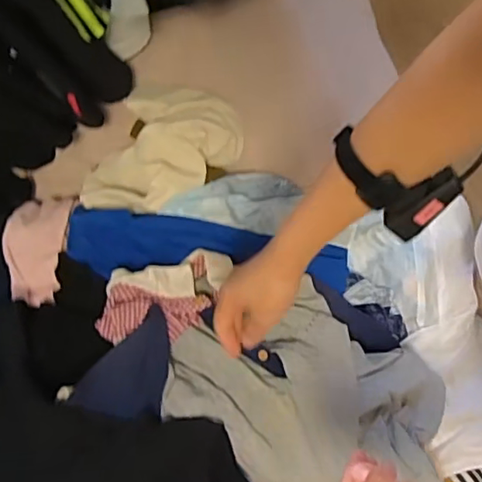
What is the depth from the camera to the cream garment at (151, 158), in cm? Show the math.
Opposite edges: (80, 202), (236, 115)
Physical span parallel to the image plane ≈ 25.7 cm
Span in the image = √((236 − 80)² + (202 − 115)²) = 179 px
Focal length ≈ 560 px
Distance from the camera = focal length × physical span ÷ span in the image = 560 × 25.7 ÷ 179 = 80.4 cm
